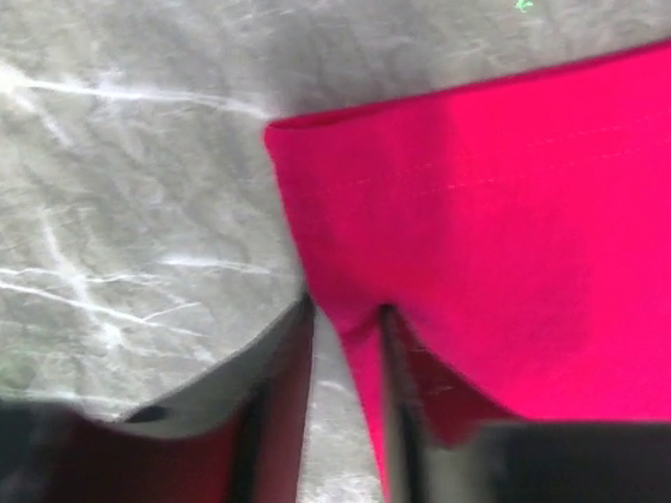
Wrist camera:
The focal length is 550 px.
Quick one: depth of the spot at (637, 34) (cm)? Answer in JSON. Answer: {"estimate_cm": 10}
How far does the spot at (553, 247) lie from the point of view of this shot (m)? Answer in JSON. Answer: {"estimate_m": 0.13}
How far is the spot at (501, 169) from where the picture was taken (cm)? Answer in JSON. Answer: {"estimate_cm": 12}
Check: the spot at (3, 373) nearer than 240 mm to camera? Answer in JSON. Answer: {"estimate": true}
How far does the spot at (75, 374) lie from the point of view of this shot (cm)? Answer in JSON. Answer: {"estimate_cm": 17}
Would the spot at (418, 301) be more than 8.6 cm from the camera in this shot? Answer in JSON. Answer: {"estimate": true}
